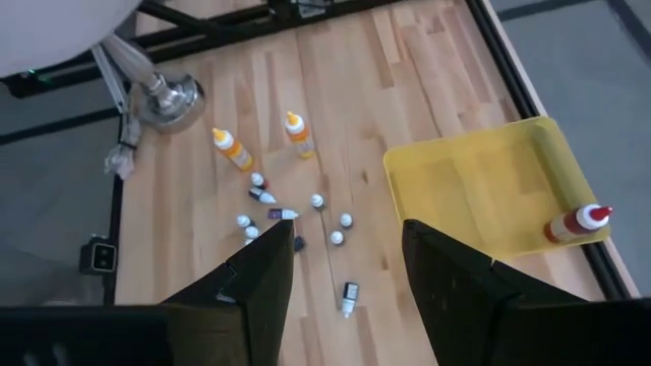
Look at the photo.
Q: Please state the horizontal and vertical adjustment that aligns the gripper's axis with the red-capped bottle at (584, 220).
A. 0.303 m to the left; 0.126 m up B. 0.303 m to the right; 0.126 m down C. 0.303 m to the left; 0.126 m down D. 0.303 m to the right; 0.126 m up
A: B
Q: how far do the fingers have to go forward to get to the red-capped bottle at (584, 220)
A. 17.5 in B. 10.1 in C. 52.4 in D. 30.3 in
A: B
